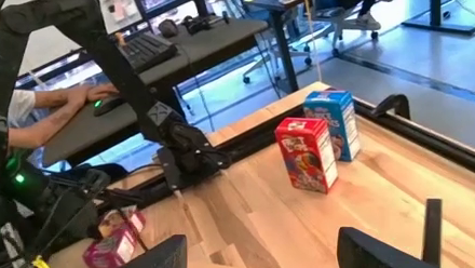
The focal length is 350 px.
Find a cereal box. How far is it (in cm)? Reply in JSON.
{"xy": [303, 142], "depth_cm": 54.5}
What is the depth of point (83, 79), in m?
2.958
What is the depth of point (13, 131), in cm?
105.0
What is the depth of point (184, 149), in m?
0.718
